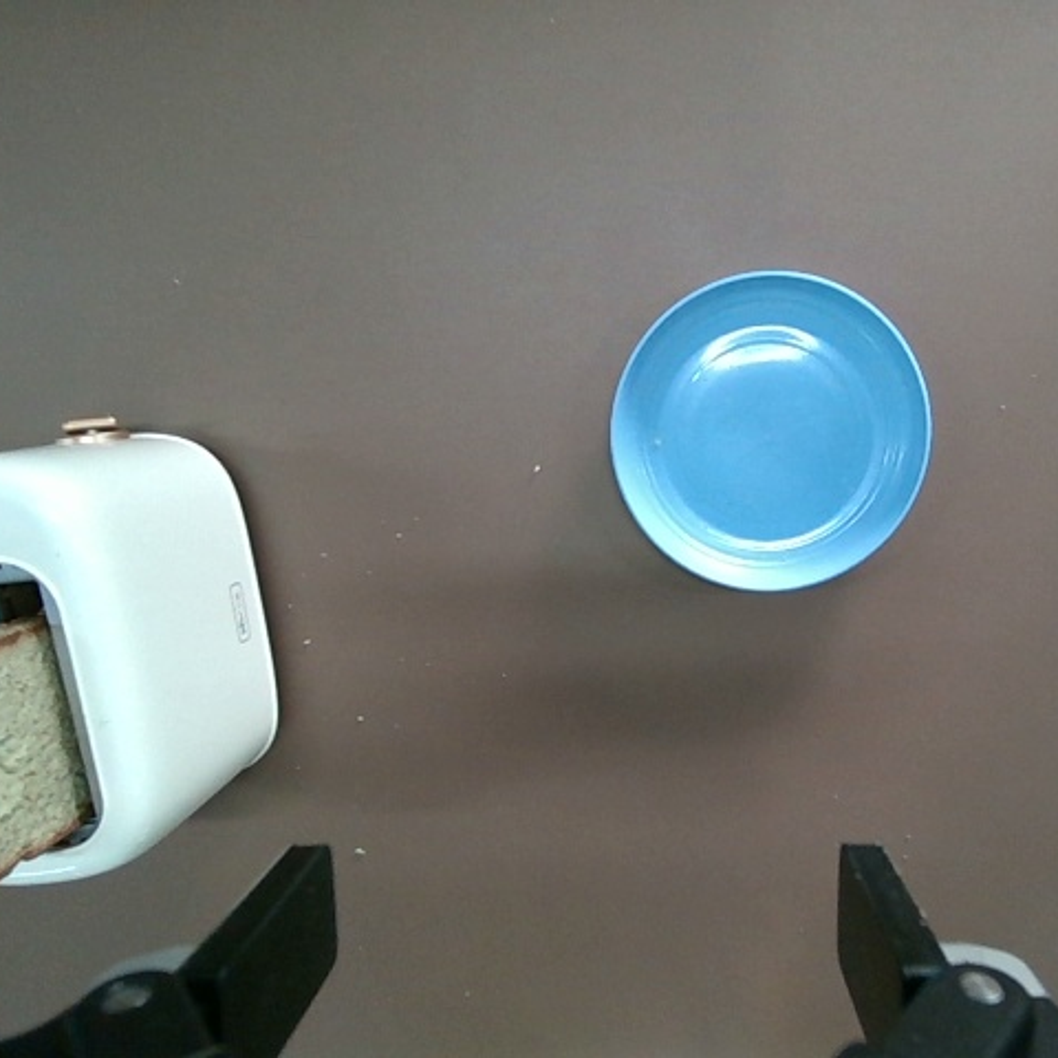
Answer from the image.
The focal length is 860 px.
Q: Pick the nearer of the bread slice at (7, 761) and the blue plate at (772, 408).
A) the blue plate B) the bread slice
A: B)
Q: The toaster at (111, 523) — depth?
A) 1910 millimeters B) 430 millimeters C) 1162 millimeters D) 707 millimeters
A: B)
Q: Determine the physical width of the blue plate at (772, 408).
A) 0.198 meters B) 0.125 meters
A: A)
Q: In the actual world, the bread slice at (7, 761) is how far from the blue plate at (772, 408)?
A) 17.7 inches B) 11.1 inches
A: A)
